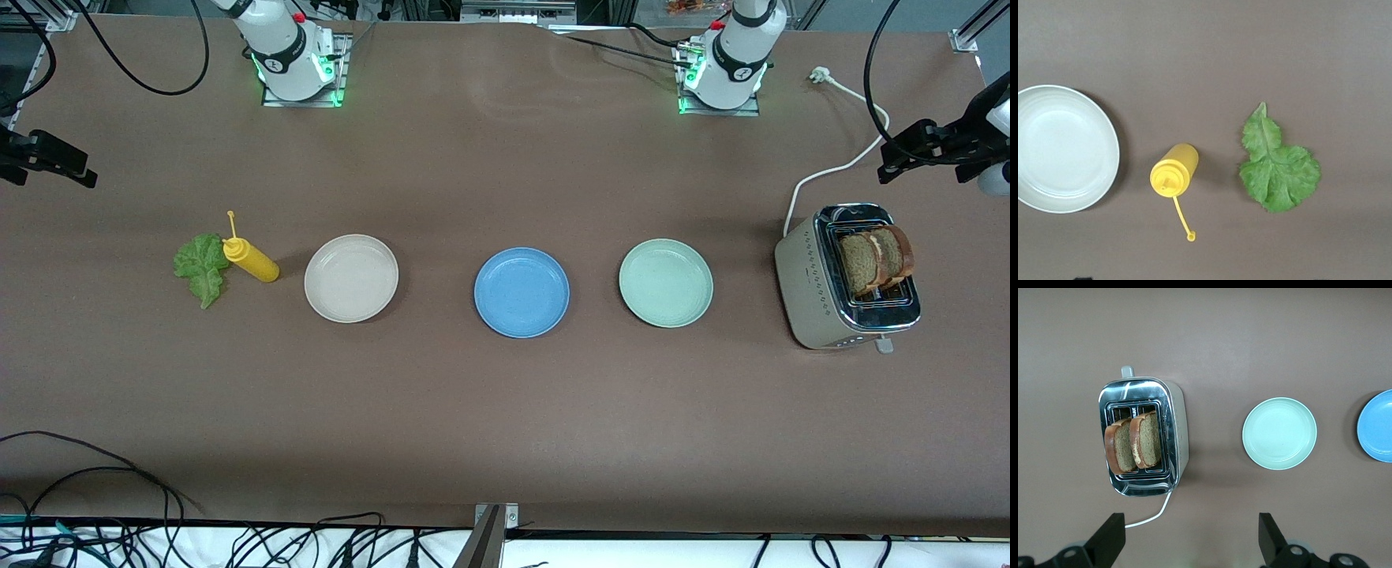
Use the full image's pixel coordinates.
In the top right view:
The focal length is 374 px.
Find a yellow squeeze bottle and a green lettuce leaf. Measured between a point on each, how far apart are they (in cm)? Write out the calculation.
Yellow squeeze bottle: at (1173, 170), depth ≈ 43.6 cm
Green lettuce leaf: at (1278, 167), depth ≈ 57.2 cm
Offset across the image ≈ 14.0 cm
Depth offset = 57.2 − 43.6 = 13.6 cm
Straight-line distance = √(offset across the image² + depth offset²) = √(14.0² + 13.6²) = 19.5 cm
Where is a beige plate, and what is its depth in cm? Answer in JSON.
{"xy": [1054, 147], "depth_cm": 58.0}
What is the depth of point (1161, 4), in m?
0.543
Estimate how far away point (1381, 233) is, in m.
0.607
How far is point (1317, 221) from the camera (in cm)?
60.5
